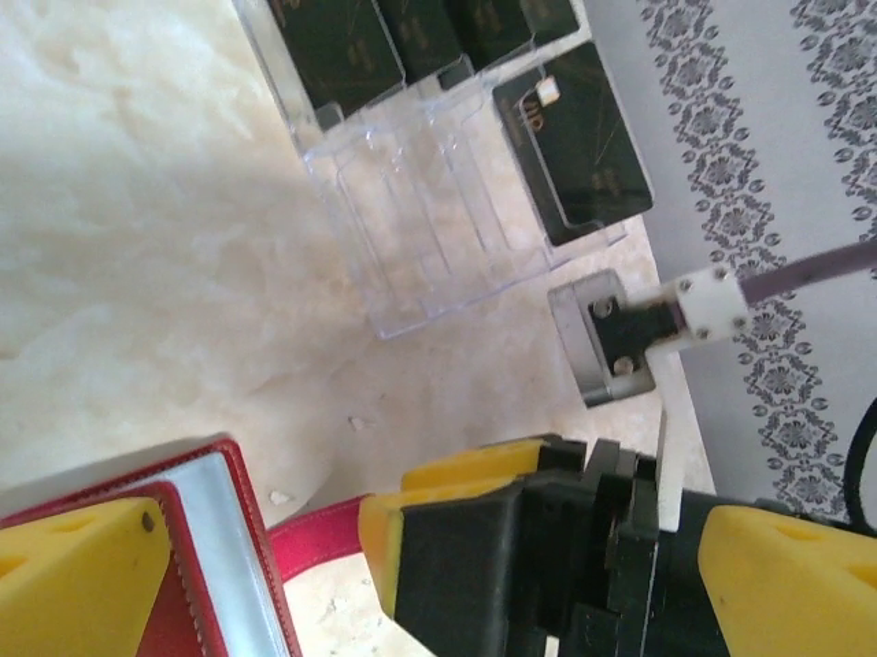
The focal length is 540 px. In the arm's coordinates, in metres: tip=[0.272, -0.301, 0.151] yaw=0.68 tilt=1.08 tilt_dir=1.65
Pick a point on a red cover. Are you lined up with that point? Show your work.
Red cover: pixel (170, 604)
Where the gripper would land if it went straight down: (142, 529)
Gap right in the image ≈ 0.009 m
Gap up in the image ≈ -0.023 m
Image right, in the arm's axes = (cos(yaw), sin(yaw)) = (cos(0.68), sin(0.68)) = (0.778, 0.629)
Image up, in the arm's axes = (-sin(yaw), cos(yaw)) = (-0.629, 0.778)
Move = gap right × image right + gap up × image up = 0.009 × (0.778, 0.629) + (-0.023) × (-0.629, 0.778) = (0.021, -0.012) m
New position = tip + move = (0.272, -0.301) + (0.021, -0.012) = (0.293, -0.313) m
Length of the move = √(0.021² + (-0.012)²) = 0.024 m
Lined up (within 0.02 m)? 0.024 ≥ 0.02, so no
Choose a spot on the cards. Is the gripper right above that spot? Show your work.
Cards: pixel (576, 137)
Where the gripper would land if it went straight down: (142, 529)
Gap right in the image ≈ 0.134 m
Gap up in the image ≈ 0.185 m
Image right, in the arm's axes = (cos(yaw), sin(yaw)) = (cos(0.68), sin(0.68)) = (0.778, 0.629)
Image up, in the arm's axes = (-sin(yaw), cos(yaw)) = (-0.629, 0.778)
Move = gap right × image right + gap up × image up = 0.134 × (0.778, 0.629) + 0.185 × (-0.629, 0.778) = (-0.012, 0.228) m
New position = tip + move = (0.272, -0.301) + (-0.012, 0.228) = (0.260, -0.073) m
Length of the move = √((-0.012)² + 0.228²) = 0.228 m
Lined up (within 0.02 m)? 0.228 ≥ 0.02, so no
